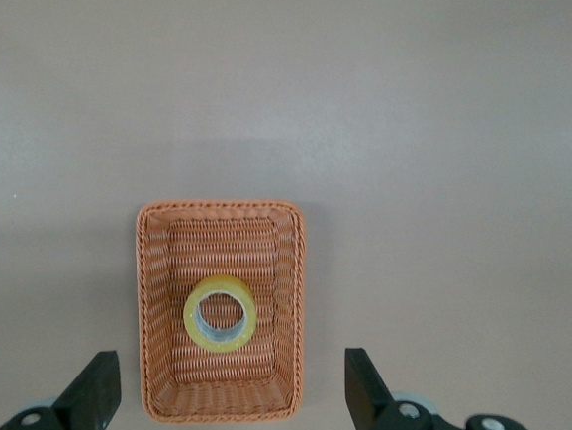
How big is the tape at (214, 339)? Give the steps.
Physical size ≈ 11.8 cm
Edge pixels: (219, 274), (219, 352)
Size in pixels = 352 − 274 = 78 px
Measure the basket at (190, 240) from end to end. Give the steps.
Physical size ≈ 33.8 cm
Edge pixels: (220, 201), (220, 421)
Size in pixels = 421 − 201 = 220 px
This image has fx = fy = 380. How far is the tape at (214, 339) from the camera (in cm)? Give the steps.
Depth = focal length × physical size ÷ size in pixels = 380 × 11.8 ÷ 78 = 57.5 cm
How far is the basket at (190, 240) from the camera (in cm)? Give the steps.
Depth = focal length × physical size ÷ size in pixels = 380 × 33.8 ÷ 220 = 58.4 cm
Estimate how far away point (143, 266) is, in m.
0.561
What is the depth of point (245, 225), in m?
0.613
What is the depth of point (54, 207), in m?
0.604
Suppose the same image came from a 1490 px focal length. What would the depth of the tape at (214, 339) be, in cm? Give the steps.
Depth = focal length × physical size ÷ size in pixels = 1490 × 11.8 ÷ 78 = 225.4 cm
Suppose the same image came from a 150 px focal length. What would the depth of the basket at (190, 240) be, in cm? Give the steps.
Depth = focal length × physical size ÷ size in pixels = 150 × 33.8 ÷ 220 = 23.0 cm
